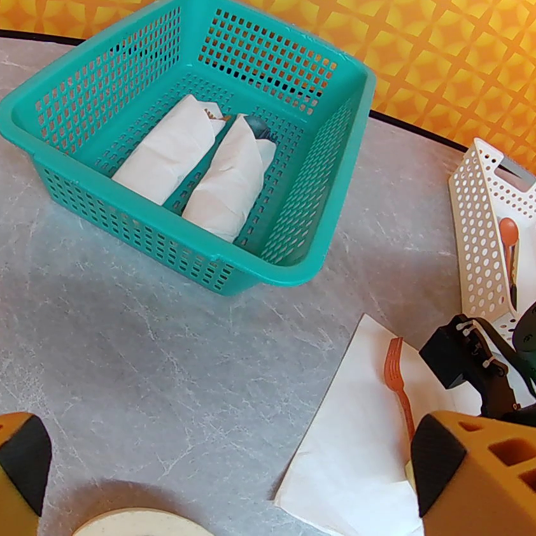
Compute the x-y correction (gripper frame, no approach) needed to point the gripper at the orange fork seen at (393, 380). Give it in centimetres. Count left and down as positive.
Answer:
(-17.1, +20.3)
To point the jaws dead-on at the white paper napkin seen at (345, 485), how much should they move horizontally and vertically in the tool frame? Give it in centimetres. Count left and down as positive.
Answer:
(-10.9, +23.0)
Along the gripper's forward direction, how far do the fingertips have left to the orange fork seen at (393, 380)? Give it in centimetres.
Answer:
17.8
